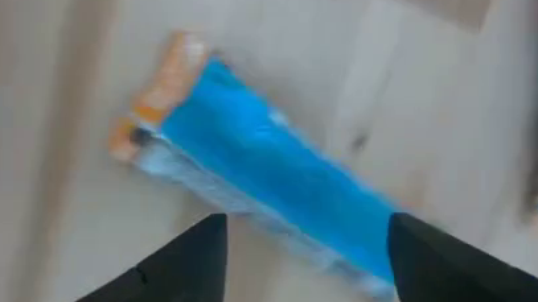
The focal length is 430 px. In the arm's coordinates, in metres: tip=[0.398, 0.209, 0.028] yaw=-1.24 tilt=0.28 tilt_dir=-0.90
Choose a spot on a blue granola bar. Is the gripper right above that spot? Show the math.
Blue granola bar: at (261, 174)
Spot straight below the gripper: (284, 198)
Error right in the picture ≈ -0.007 m
Error up in the picture ≈ 0.008 m
Picture right, in the arm's axes = (cos(yaw), sin(yaw)) = (cos(-1.24), sin(-1.24)) = (0.325, -0.946)
Picture up, in the arm's axes = (-sin(yaw), cos(yaw)) = (0.946, 0.325)
Move = error right × picture right + error up × picture up = -0.007 × (0.325, -0.946) + 0.008 × (0.946, 0.325) = (0.005, 0.009) m
Goal = tip + move = (0.398, 0.209) + (0.005, 0.009) = (0.403, 0.218) m
Length of the move = √(0.005² + 0.009²) = 0.010 m
Lined up (within 0.02 m)? 0.010 < 0.02, so yes
